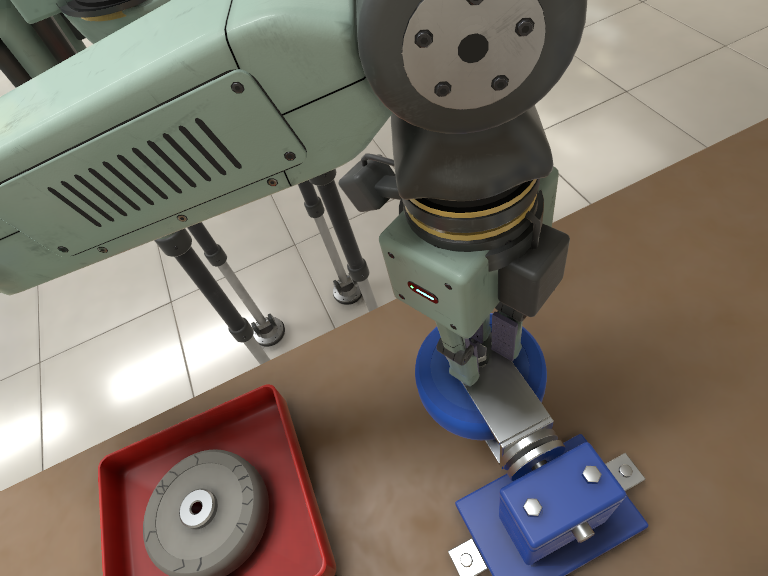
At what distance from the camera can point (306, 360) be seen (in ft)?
1.721

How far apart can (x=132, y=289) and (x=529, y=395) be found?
1.733 m

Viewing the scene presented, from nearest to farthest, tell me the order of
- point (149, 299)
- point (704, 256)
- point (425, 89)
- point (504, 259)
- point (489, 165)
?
point (425, 89) < point (489, 165) < point (504, 259) < point (704, 256) < point (149, 299)

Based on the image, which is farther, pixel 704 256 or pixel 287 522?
pixel 704 256

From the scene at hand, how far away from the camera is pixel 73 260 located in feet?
0.762

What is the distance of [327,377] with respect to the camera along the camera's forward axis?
509 millimetres

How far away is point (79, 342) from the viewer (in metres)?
1.695

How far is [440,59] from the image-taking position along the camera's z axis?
0.153 meters

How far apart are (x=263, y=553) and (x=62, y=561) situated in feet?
0.610

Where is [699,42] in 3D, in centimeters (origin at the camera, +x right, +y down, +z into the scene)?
(123.8, -96.3, 202.5)

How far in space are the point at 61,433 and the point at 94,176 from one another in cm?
162.6

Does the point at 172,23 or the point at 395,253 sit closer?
the point at 172,23

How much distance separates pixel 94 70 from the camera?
184mm

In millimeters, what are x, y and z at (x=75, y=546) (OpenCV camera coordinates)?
(-273, 229, 456)

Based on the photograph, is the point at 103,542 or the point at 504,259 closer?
the point at 504,259

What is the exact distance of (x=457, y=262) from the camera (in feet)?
0.754

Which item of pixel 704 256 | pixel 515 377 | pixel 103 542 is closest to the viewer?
pixel 515 377

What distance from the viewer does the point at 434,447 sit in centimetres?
45.1

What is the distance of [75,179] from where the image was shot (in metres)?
0.193

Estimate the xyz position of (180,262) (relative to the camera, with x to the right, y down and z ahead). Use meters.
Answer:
(-0.360, -0.045, 0.912)

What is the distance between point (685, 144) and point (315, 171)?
6.240ft

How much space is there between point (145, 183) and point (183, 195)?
0.014 meters

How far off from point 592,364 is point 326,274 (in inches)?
50.04
